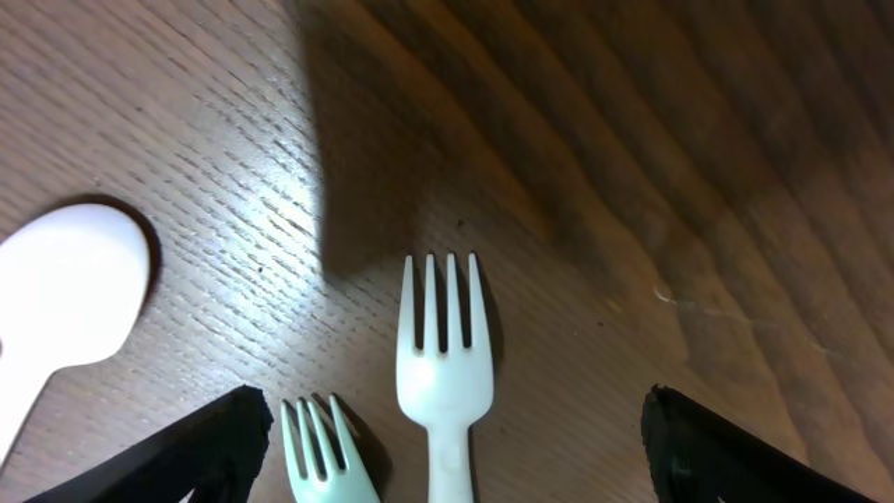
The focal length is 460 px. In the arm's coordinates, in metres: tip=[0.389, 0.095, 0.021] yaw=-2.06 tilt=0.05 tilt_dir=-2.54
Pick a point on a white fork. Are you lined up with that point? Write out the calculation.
White fork: at (444, 379)
Spot straight below the gripper: (443, 335)
Error right in the picture ≈ 0.000 m
Error up in the picture ≈ -0.013 m
Picture right, in the arm's axes = (cos(yaw), sin(yaw)) = (cos(-2.06), sin(-2.06)) = (-0.470, -0.883)
Picture up, in the arm's axes = (-sin(yaw), cos(yaw)) = (0.883, -0.470)
Move = error right * picture right + error up * picture up = 0.000 * (-0.470, -0.883) + (-0.013) * (0.883, -0.470) = (-0.011, 0.006) m
Target = tip + move = (0.389, 0.095) + (-0.011, 0.006) = (0.378, 0.101) m
Distance to move = sqrt((-0.011)^2 + 0.006^2) = 0.013 m
Lined up (within 0.02 m)? 0.013 < 0.02, so yes
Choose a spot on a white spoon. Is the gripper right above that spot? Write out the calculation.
White spoon: at (76, 256)
Spot straight below the gripper: (443, 335)
Error right in the picture ≈ -0.088 m
Error up in the picture ≈ 0.022 m
Picture right, in the arm's axes = (cos(yaw), sin(yaw)) = (cos(-2.06), sin(-2.06)) = (-0.470, -0.883)
Picture up, in the arm's axes = (-sin(yaw), cos(yaw)) = (0.883, -0.470)
Move = error right * picture right + error up * picture up = -0.088 * (-0.470, -0.883) + 0.022 * (0.883, -0.470) = (0.061, 0.067) m
Target = tip + move = (0.389, 0.095) + (0.061, 0.067) = (0.450, 0.162) m
Distance to move = sqrt(0.061^2 + 0.067^2) = 0.091 m
Lined up (within 0.02 m)? 0.091 >= 0.02, so no
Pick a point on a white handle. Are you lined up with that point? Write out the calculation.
White handle: at (449, 439)
Spot straight below the gripper: (443, 335)
Error right in the picture ≈ 0.002 m
Error up in the picture ≈ -0.040 m
Picture right, in the arm's axes = (cos(yaw), sin(yaw)) = (cos(-2.06), sin(-2.06)) = (-0.470, -0.883)
Picture up, in the arm's axes = (-sin(yaw), cos(yaw)) = (0.883, -0.470)
Move = error right * picture right + error up * picture up = 0.002 * (-0.470, -0.883) + (-0.040) * (0.883, -0.470) = (-0.036, 0.017) m
Target = tip + move = (0.389, 0.095) + (-0.036, 0.017) = (0.353, 0.112) m
Distance to move = sqrt((-0.036)^2 + 0.017^2) = 0.040 m
Lined up (within 0.02 m)? 0.040 >= 0.02, so no
